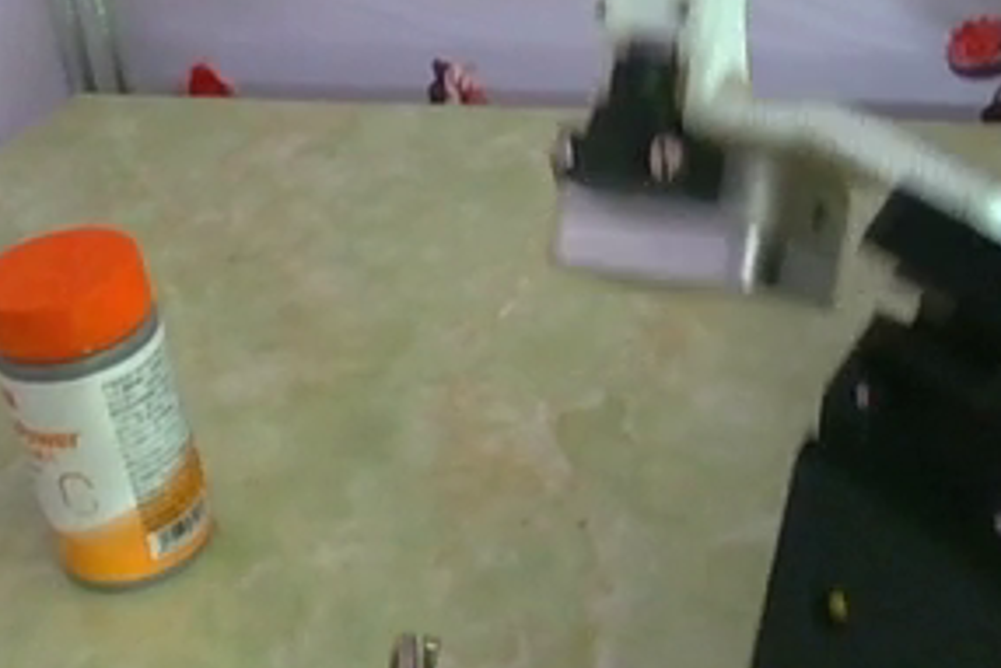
The span of the bottle along its longest direction is 11.5 cm.
In reality, the bottle is 5.0 cm wide.
Along the camera's viewing axis, the bottle is 40.0 cm out.
